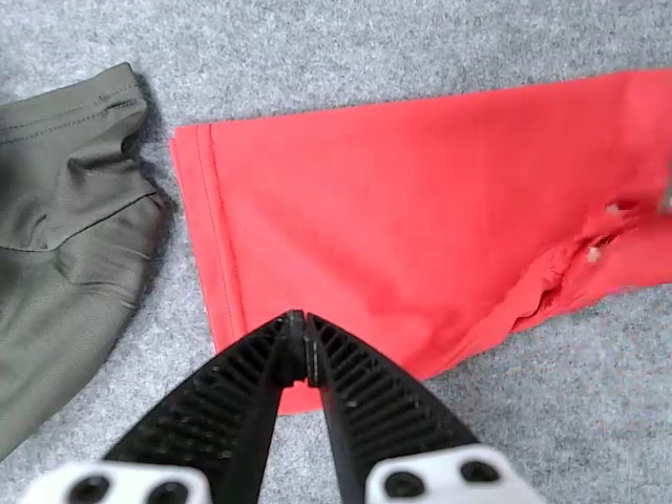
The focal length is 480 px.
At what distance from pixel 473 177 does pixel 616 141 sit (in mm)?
78

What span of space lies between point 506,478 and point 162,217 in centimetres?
22.1

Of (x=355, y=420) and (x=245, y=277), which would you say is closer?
(x=355, y=420)

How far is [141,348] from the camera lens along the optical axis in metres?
0.27

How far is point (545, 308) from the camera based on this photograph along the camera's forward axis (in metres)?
0.25

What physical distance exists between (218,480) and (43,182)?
0.23 m

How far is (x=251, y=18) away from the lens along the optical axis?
10.18 inches

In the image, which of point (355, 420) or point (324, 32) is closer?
point (355, 420)

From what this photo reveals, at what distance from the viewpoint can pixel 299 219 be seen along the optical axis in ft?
0.84

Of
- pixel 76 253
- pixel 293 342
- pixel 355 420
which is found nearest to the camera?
pixel 355 420

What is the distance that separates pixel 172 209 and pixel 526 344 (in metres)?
0.21

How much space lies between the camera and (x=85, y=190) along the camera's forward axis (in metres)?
0.24

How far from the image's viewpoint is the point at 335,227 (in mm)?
256

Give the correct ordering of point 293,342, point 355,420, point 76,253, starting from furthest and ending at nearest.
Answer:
point 76,253 → point 293,342 → point 355,420

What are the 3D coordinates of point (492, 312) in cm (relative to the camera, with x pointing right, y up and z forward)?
(9.2, -3.6, 25.9)

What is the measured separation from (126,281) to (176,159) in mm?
70

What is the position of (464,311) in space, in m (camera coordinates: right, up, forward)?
(0.076, -0.035, 0.259)

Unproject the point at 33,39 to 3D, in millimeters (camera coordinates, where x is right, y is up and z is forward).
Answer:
(-157, 112, 258)

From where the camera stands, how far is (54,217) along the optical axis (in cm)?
24.5

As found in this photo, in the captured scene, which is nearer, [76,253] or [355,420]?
[355,420]

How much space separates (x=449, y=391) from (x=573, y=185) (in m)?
0.13

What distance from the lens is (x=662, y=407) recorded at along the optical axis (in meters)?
0.27

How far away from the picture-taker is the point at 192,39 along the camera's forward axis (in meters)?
0.26
